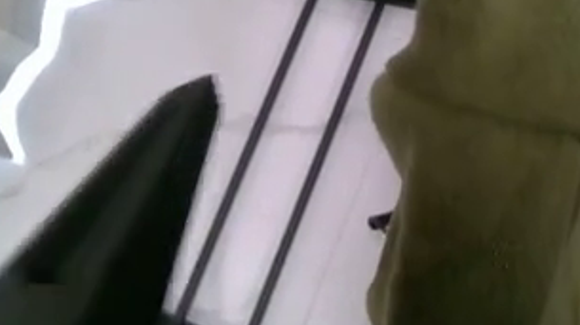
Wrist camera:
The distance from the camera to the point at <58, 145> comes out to 1.41 m.
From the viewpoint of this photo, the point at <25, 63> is 1.48 m away.
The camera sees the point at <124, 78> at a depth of 1.38 m.
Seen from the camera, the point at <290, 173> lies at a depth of 1.18 m.
